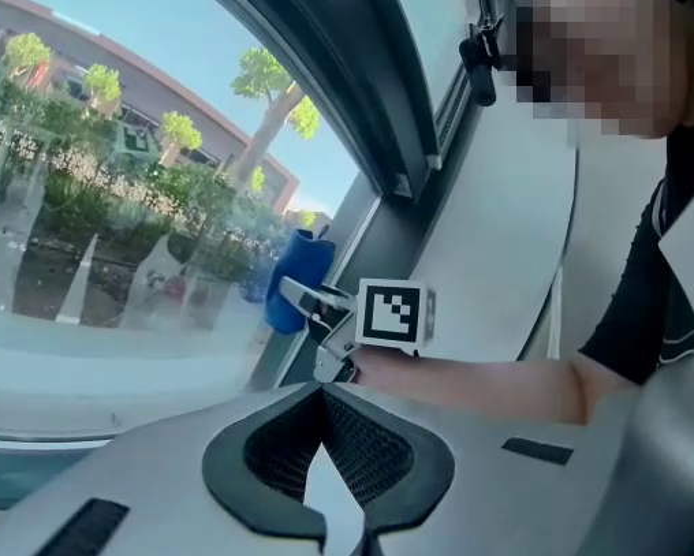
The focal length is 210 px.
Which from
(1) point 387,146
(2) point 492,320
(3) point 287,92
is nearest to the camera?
(3) point 287,92

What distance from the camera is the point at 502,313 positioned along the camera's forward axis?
359mm

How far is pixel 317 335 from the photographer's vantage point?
0.25 meters

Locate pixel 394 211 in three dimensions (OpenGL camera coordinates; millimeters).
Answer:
(101, 140, -426)

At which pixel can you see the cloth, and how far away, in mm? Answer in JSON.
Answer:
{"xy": [298, 276], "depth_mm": 264}

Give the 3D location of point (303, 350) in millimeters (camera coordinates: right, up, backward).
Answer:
(-94, -163, -438)

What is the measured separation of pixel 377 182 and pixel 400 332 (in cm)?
31.8

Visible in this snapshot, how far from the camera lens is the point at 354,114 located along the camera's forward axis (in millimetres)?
246

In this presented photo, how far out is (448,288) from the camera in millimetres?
406

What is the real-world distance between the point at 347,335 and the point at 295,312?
9.2 centimetres

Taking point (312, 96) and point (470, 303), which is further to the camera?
point (470, 303)

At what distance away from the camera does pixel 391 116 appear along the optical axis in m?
0.23

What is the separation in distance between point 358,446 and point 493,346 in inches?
15.69

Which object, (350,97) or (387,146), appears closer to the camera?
(350,97)

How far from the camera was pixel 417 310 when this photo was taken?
18.8 centimetres

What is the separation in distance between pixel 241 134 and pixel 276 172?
0.08 m

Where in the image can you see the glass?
(79,221)

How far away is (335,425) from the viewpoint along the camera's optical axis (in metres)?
0.09

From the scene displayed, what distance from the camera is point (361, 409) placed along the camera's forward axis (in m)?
0.08
